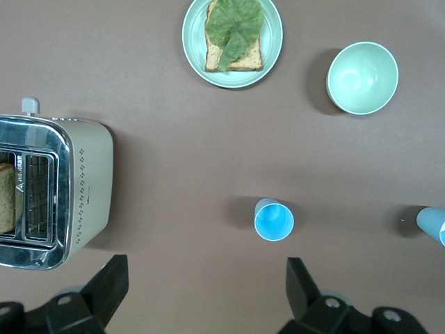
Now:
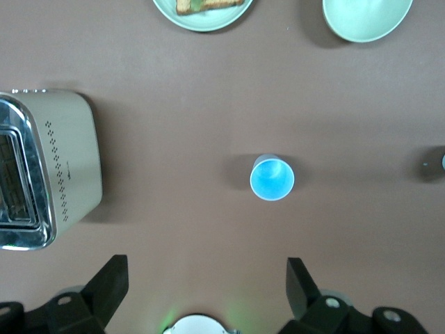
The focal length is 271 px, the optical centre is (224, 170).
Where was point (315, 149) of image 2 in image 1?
[310, 197]
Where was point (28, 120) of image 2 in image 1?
[67, 147]
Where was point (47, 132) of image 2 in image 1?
[80, 159]
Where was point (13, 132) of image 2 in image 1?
[51, 156]
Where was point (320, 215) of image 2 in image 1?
[311, 258]
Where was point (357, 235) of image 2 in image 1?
[342, 280]
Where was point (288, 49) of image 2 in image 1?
[294, 110]
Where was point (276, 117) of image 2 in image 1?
[279, 167]
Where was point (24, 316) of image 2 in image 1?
on the gripper
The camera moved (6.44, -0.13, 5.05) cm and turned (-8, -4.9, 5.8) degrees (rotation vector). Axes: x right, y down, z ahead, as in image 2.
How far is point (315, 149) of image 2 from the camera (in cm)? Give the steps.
Match in image 1: (310, 197)
Lens distortion: small
Without the rotation = (310, 197) rotated by (8, 4.9, -5.8) degrees = (337, 149)
Shift in x = 337 - 315 = 22 px
Pixels from centre = 337 - 224 = 113 px
Depth = (focal length * move right - pixels from centre * move ahead) / shift = (271 * 6.44 - 113 * 5.05) / 22 = (1745.24 - 570.65) / 22 = 1174.59 / 22 = 53.4 cm
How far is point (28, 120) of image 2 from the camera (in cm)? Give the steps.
Match in image 1: (67, 147)
Lens distortion: small
Without the rotation = (67, 147) rotated by (8, 4.9, -5.8) degrees = (91, 125)
Shift in x = 91 - 28 = 63 px
Pixels from centre = 91 - 224 = -133 px
Depth = (focal length * move right - pixels from centre * move ahead) / shift = (271 * 6.44 - (-133) * 5.05) / 63 = (1745.24 - (-671.65)) / 63 = 2416.89 / 63 = 38.4 cm
